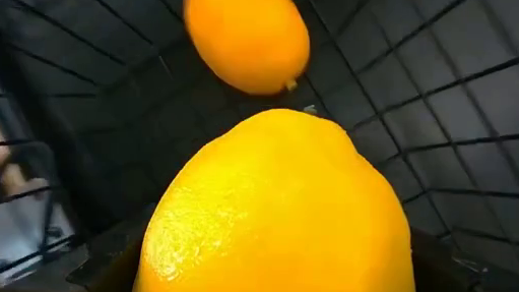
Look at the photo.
Tell the distance of the fingers tips to the lemon @ (279, 240). [millimeters] No need to be exact. Answer in JSON. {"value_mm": 47}
